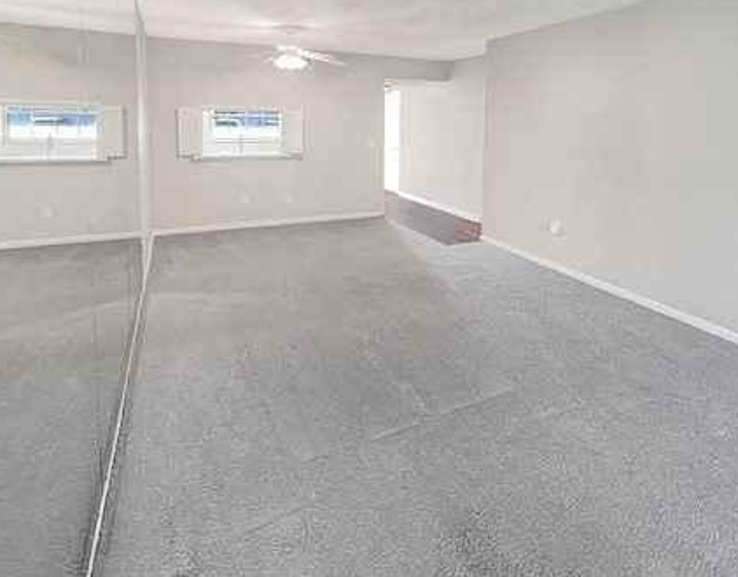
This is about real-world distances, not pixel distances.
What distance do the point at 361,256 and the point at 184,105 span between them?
3.00 metres

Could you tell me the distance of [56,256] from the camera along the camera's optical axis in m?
1.81

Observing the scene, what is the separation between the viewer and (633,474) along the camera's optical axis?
258 cm

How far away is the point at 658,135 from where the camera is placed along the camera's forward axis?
4.88 m

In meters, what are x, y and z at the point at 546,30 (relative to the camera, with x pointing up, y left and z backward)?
(2.54, -1.77, -6.19)

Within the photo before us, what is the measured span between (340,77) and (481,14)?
141 inches

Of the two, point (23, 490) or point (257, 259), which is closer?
point (23, 490)

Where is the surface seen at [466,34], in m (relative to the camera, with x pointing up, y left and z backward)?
(2.70, -1.05, -6.74)

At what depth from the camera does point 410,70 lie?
9493mm

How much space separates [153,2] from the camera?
5464 mm

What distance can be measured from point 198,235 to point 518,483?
639 cm

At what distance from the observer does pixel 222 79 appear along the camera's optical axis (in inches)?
319

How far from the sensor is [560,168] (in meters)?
6.16

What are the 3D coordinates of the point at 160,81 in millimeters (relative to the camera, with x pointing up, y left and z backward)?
(2422, 2425, -7771)

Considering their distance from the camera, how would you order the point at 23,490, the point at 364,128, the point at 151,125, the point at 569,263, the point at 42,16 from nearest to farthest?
the point at 23,490
the point at 42,16
the point at 569,263
the point at 151,125
the point at 364,128

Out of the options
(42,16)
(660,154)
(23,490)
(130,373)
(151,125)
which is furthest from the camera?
(151,125)

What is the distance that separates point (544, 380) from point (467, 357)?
55 cm

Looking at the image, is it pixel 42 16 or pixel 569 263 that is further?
pixel 569 263

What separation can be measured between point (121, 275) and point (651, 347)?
3.35 metres

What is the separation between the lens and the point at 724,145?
427 centimetres

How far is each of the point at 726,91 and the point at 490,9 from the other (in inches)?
81.5

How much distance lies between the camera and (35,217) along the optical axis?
1.58m

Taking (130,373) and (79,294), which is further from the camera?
(130,373)
